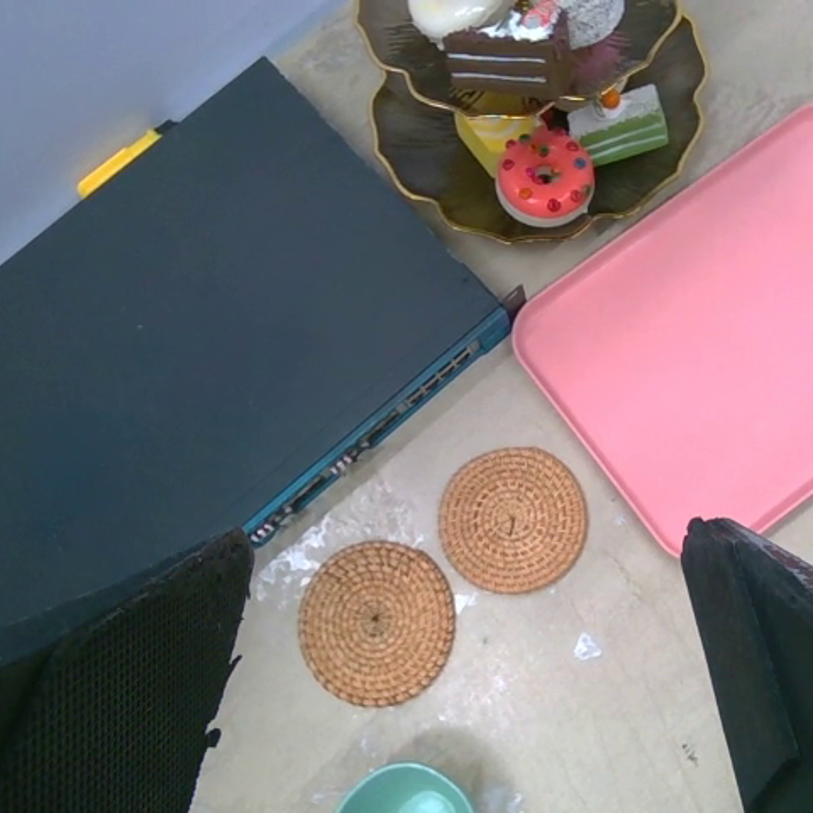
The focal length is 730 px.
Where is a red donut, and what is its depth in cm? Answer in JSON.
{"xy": [544, 170], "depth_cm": 49.6}
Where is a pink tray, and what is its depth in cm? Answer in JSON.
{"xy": [729, 356], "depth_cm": 50.1}
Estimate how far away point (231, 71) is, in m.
0.621
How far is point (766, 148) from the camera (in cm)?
53.3
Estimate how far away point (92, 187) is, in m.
0.601
